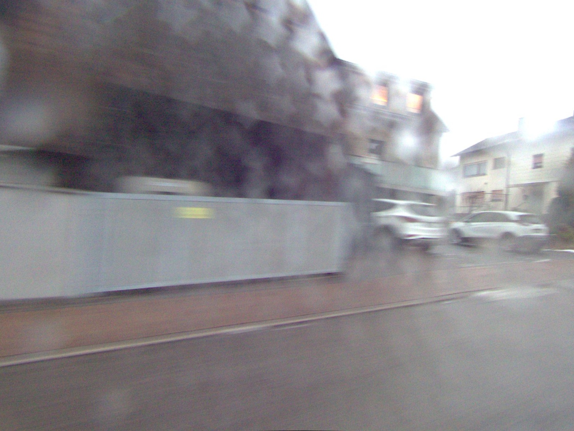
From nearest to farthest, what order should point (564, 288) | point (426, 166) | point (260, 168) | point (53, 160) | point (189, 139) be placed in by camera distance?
1. point (564, 288)
2. point (53, 160)
3. point (189, 139)
4. point (260, 168)
5. point (426, 166)

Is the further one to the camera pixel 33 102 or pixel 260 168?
pixel 260 168

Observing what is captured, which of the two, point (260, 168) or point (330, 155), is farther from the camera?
point (260, 168)

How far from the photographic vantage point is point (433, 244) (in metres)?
11.2

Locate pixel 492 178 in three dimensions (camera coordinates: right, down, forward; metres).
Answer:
(17.75, -3.05, 29.67)

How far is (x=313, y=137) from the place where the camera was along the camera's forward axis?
961 centimetres

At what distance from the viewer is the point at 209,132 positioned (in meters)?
10.5

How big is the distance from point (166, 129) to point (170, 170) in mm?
2119

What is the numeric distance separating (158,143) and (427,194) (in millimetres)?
14704

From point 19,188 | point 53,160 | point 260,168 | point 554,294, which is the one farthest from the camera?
point 260,168

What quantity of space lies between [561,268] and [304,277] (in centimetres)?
765

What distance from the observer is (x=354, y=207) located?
9.50m

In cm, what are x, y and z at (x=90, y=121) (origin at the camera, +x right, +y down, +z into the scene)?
(-326, -150, 605)

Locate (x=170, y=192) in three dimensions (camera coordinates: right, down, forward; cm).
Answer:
(-229, -43, 710)

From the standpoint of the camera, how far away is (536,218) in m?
13.4

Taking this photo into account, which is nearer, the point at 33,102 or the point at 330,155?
the point at 33,102

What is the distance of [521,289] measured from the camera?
7.24 m

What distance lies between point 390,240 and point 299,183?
345 centimetres

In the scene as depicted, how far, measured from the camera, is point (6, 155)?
5.58m

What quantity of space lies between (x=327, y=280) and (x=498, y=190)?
27.2m

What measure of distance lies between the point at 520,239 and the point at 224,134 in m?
11.6

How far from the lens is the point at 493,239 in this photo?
1412cm

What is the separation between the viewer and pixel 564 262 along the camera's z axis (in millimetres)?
10729
